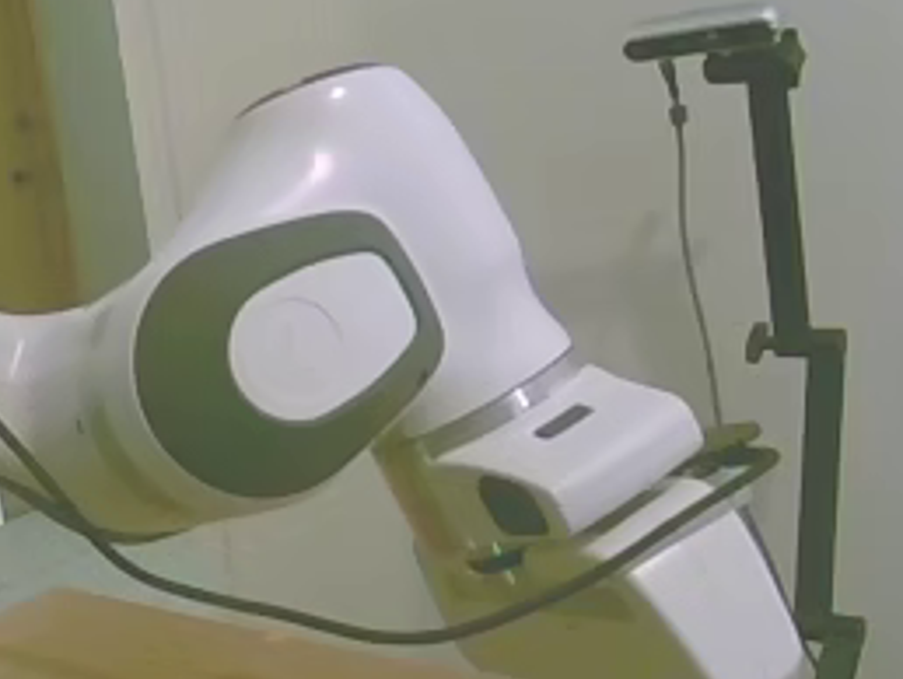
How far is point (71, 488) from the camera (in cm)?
52.4
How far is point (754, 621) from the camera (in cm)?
44.5
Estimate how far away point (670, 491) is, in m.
0.46
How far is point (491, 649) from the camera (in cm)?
59.4
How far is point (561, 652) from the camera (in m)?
0.53
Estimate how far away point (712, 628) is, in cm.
44.1
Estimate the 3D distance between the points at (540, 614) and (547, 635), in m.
0.01
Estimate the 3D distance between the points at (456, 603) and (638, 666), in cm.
13.0
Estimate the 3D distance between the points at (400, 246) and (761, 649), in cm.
17.6
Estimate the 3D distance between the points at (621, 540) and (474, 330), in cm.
9.2
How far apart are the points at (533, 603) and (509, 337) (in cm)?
10.9
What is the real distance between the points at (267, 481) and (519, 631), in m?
0.17
